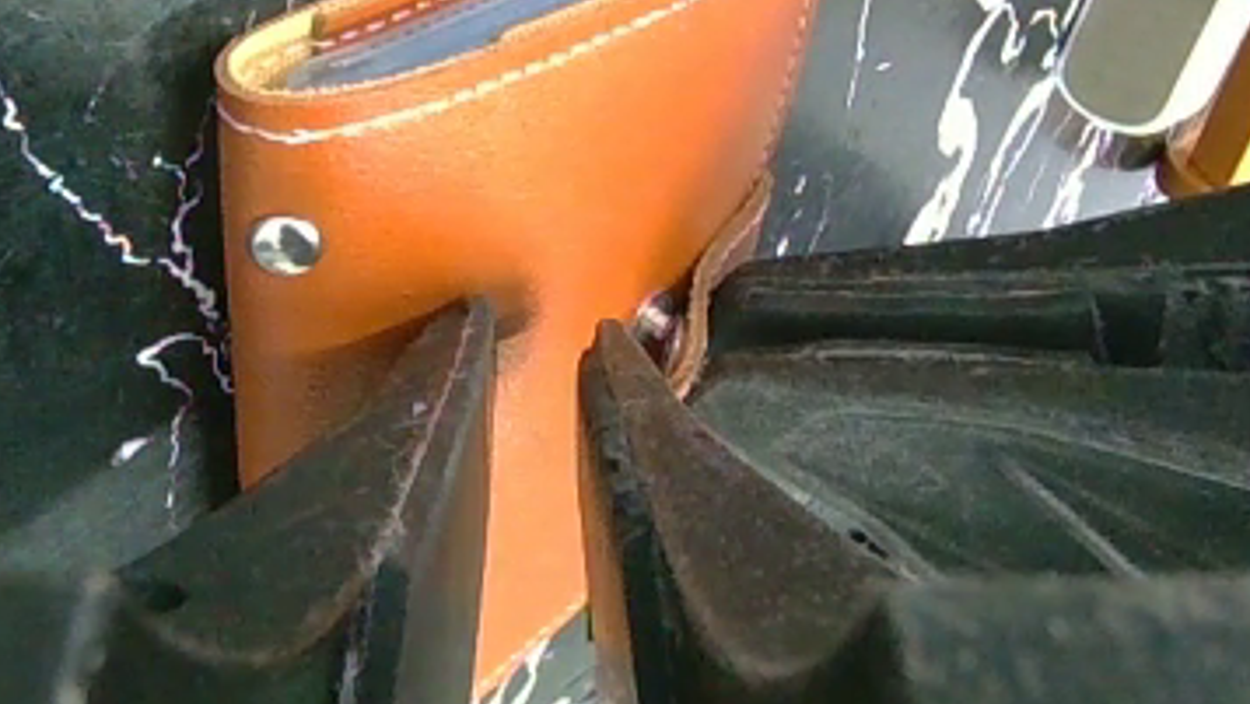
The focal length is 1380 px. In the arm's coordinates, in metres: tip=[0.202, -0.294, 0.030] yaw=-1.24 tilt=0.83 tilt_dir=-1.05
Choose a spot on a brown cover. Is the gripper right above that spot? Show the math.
Brown cover: at (554, 169)
Going straight down, the gripper lands at: (513, 326)
Error right in the image: about 0.006 m
Error up in the image: about 0.019 m
Image right, in the arm's axes = (cos(yaw), sin(yaw)) = (cos(-1.24), sin(-1.24)) = (0.325, -0.946)
Image up, in the arm's axes = (-sin(yaw), cos(yaw)) = (0.946, 0.325)
Move = error right * image right + error up * image up = 0.006 * (0.325, -0.946) + 0.019 * (0.946, 0.325) = (0.020, 0.000) m
Goal = tip + move = (0.202, -0.294) + (0.020, 0.000) = (0.222, -0.294) m
Length of the move = sqrt(0.020^2 + 0.000^2) = 0.02000 m
Lined up (within 0.02 m)? 0.02000 >= 0.02, so no
